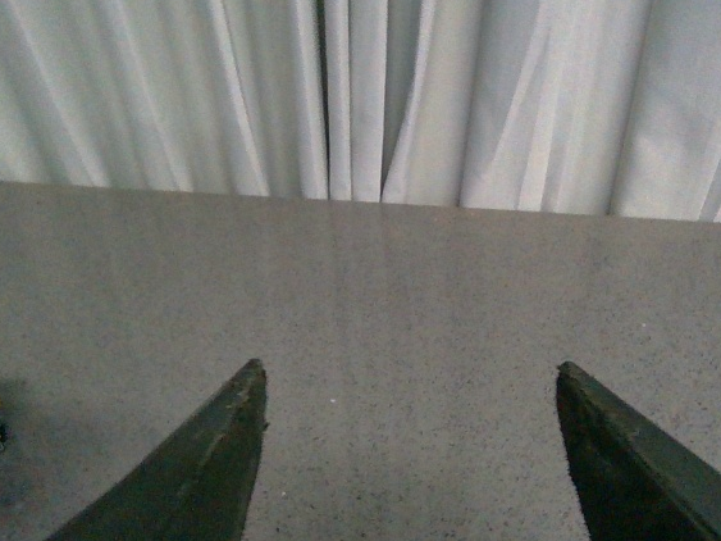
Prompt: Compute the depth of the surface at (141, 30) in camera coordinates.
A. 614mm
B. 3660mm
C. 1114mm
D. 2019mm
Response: A

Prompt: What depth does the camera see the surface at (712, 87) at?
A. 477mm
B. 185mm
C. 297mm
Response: A

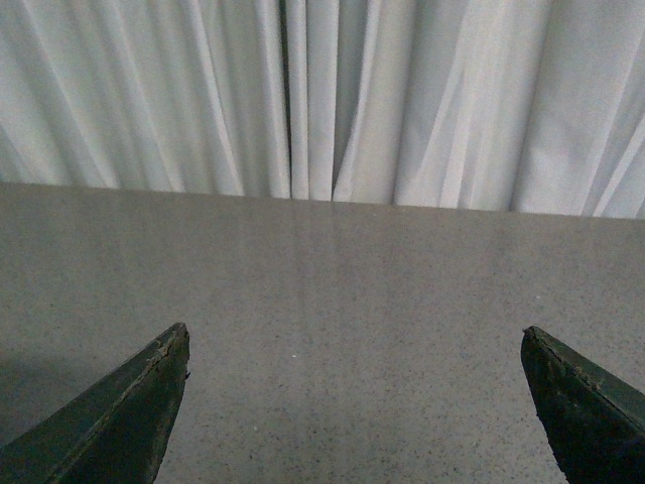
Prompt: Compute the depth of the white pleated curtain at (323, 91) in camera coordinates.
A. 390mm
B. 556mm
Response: B

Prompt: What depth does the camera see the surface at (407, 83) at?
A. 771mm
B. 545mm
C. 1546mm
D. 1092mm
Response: B

